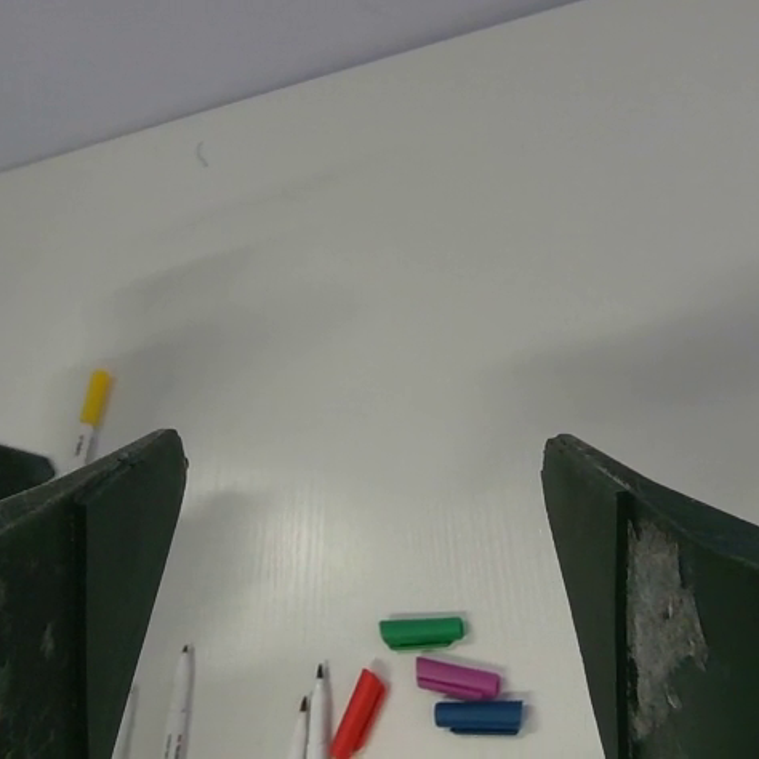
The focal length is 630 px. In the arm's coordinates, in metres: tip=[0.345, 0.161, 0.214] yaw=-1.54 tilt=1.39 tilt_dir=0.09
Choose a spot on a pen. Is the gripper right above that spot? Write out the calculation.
Pen: pixel (176, 727)
Going straight down, the gripper lands at: (509, 586)
Gap right in the picture ~ -0.180 m
Gap up in the picture ~ -0.064 m
Picture right, in the arm's axes = (cos(yaw), sin(yaw)) = (cos(-1.54), sin(-1.54)) = (0.031, -1.000)
Picture up, in the arm's axes = (-sin(yaw), cos(yaw)) = (1.000, 0.031)
Move = gap right * picture right + gap up * picture up = -0.180 * (0.031, -1.000) + (-0.064) * (1.000, 0.031) = (-0.070, 0.178) m
New position = tip + move = (0.345, 0.161) + (-0.070, 0.178) = (0.275, 0.339) m
Distance to move = sqrt((-0.070)**2 + 0.178**2) = 0.191 m
Lined up (within 0.02 m)? 0.191 >= 0.02, so no
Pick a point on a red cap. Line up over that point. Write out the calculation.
Red cap: pixel (369, 694)
Going straight down, the gripper lands at: (509, 586)
Gap right in the picture ~ -0.072 m
Gap up in the picture ~ -0.049 m
Picture right, in the arm's axes = (cos(yaw), sin(yaw)) = (cos(-1.54), sin(-1.54)) = (0.031, -1.000)
Picture up, in the arm's axes = (-sin(yaw), cos(yaw)) = (1.000, 0.031)
Move = gap right * picture right + gap up * picture up = -0.072 * (0.031, -1.000) + (-0.049) * (1.000, 0.031) = (-0.051, 0.070) m
New position = tip + move = (0.345, 0.161) + (-0.051, 0.070) = (0.294, 0.231) m
Distance to move = sqrt((-0.051)**2 + 0.070**2) = 0.087 m
Lined up before the move (within 0.02 m)? 0.087 >= 0.02, so no
